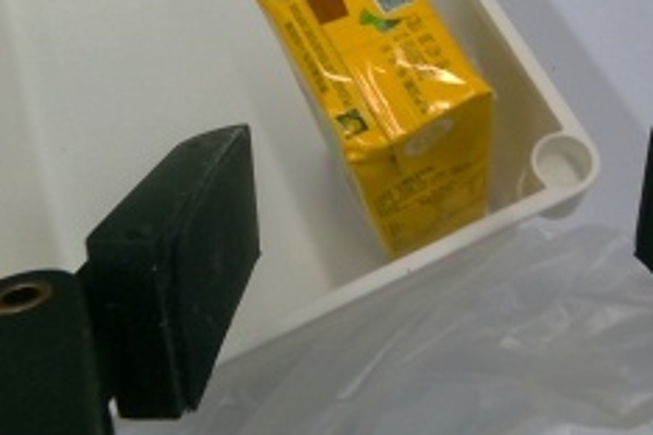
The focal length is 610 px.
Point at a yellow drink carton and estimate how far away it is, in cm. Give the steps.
Pixel: (400, 98)
Edge pixels: (324, 125), (462, 52)
Span in pixels = √((462 - 324)² + (125 - 52)²) = 156 px
Real span ≈ 3.9 cm
Depth = focal length · real span / span in pixels = 610 · 3.9 / 156 = 15.2 cm
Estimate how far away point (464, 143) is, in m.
0.167
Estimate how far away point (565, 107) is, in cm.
17.5
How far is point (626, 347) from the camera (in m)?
0.150
